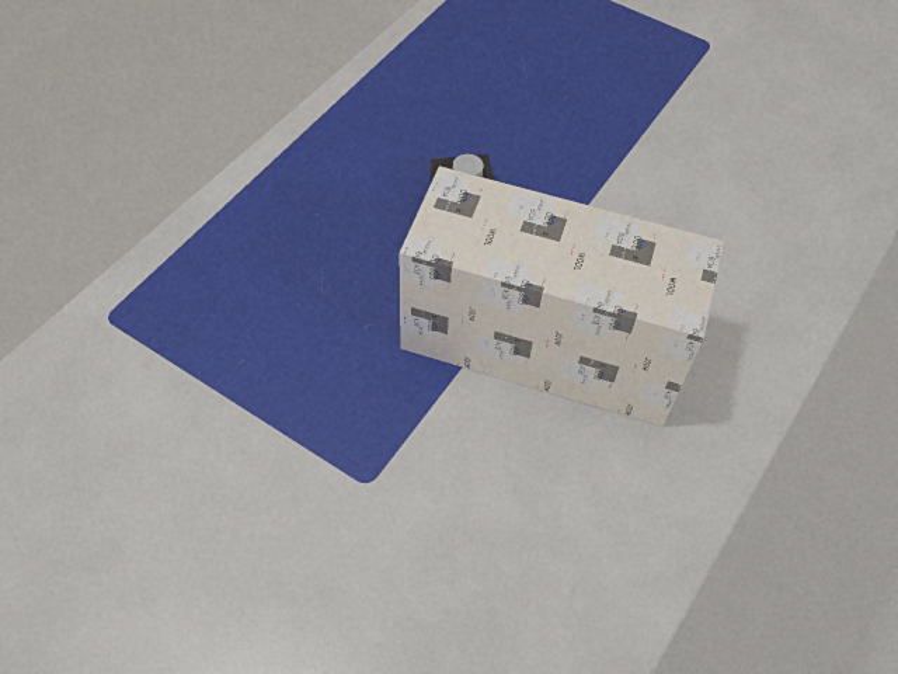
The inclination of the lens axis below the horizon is 56°.
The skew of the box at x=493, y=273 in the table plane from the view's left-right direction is 18°.
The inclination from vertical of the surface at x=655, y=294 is 90°.
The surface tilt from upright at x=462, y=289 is 0°.
